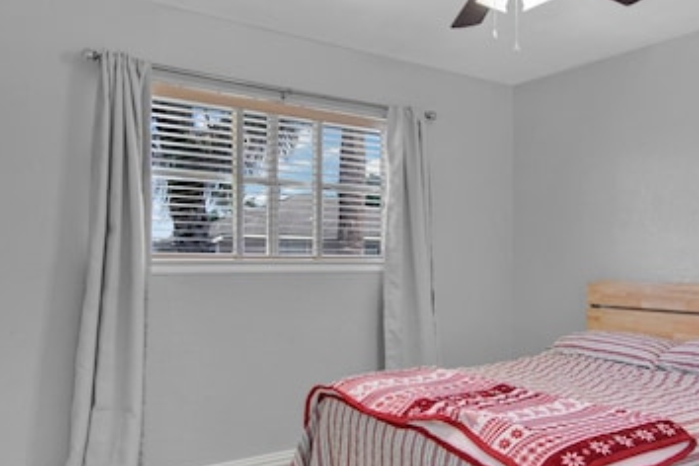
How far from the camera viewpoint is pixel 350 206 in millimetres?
4067

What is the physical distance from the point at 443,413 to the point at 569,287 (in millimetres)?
2424

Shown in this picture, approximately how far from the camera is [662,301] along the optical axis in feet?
11.8

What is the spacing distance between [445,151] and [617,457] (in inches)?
113

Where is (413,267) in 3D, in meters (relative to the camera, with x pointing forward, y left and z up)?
(4.05, -0.42, -0.22)

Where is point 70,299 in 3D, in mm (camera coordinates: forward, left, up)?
(3133, 1330, -322)

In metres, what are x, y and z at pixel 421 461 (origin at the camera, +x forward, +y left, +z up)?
(2.17, -0.25, -0.79)

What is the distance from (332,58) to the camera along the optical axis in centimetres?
394

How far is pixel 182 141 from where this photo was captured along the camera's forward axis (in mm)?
3513

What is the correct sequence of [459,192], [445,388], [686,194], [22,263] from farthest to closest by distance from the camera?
[459,192] > [686,194] > [22,263] > [445,388]

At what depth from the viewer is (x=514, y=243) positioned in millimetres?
4710

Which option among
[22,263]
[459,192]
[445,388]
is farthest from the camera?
[459,192]

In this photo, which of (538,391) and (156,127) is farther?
(156,127)

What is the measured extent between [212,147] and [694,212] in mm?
2772

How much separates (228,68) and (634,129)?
248 centimetres

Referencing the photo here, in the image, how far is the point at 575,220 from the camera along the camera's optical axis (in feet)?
14.0

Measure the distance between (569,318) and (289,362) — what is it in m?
1.94

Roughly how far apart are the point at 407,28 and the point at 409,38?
0.53ft

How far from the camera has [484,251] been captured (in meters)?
4.57

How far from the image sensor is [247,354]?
11.9 ft

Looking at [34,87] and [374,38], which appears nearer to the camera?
[34,87]

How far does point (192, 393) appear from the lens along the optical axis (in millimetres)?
3444

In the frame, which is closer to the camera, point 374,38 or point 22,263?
point 22,263
